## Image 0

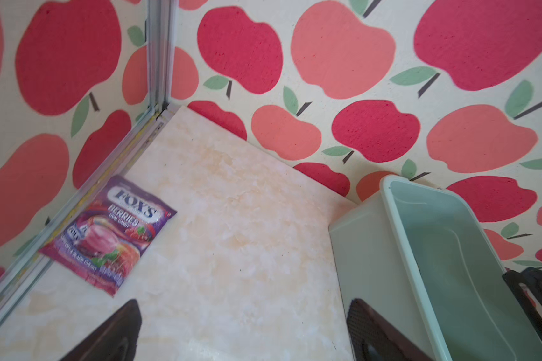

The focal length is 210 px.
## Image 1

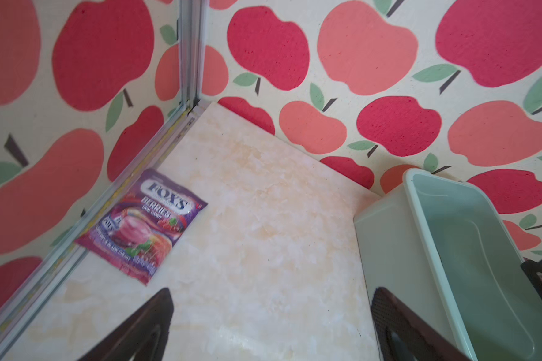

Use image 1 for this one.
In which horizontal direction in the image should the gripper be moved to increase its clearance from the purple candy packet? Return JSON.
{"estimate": "right"}
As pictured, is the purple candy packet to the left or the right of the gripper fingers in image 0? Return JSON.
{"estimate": "left"}
